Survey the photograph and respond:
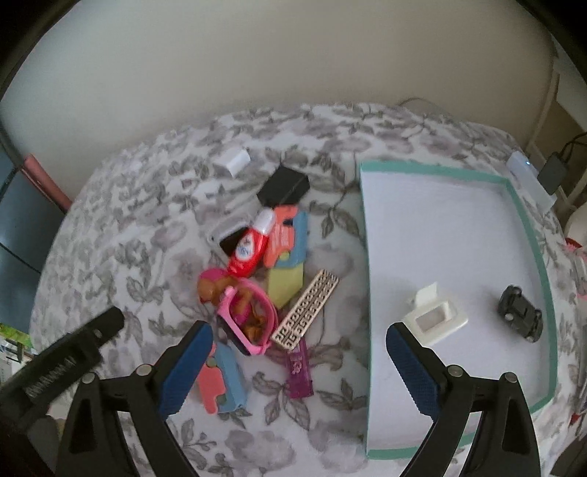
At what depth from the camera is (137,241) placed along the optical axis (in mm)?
288

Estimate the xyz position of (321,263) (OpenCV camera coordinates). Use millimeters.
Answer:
(24, 5, 224)

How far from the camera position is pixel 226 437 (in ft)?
0.521

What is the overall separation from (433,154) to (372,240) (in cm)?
19.1

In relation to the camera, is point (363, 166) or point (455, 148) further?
point (455, 148)

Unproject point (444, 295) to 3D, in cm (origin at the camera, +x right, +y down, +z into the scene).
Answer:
(14.1, 3.5, 18.3)

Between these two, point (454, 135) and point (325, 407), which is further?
point (454, 135)

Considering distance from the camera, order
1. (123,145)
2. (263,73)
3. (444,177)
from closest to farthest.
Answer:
(444,177) → (263,73) → (123,145)

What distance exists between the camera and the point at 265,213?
0.217m

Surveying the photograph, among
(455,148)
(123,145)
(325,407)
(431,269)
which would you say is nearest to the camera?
(325,407)

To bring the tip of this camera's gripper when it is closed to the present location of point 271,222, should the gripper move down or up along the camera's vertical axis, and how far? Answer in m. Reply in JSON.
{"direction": "up", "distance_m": 0.071}

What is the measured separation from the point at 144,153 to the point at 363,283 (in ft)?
1.911

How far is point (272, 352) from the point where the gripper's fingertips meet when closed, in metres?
0.084

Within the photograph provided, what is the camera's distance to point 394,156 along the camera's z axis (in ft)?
0.892

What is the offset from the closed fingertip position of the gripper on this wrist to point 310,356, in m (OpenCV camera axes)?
(0.010, 0.049, 0.057)

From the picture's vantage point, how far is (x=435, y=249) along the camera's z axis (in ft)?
0.667

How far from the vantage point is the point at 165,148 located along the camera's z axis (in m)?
0.411

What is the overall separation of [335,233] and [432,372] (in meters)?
0.185

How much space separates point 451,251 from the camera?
0.653ft

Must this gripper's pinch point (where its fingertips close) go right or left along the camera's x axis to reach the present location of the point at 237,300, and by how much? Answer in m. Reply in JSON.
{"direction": "left", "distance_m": 0.052}

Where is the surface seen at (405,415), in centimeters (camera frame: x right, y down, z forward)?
(9.4, 13.6, 14.4)

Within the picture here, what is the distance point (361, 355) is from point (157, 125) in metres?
0.706

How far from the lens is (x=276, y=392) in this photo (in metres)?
0.176

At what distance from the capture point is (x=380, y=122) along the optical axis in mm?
314

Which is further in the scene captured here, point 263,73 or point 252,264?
point 263,73

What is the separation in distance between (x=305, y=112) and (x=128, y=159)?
489 mm

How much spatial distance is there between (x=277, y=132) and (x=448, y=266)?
326 mm
